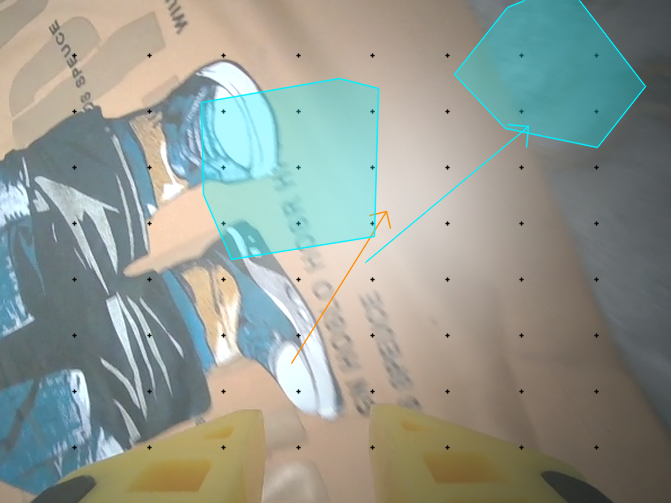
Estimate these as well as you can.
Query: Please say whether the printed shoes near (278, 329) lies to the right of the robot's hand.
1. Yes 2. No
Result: 2. No
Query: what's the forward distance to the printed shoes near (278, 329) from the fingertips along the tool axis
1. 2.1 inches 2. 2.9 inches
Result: 2. 2.9 inches
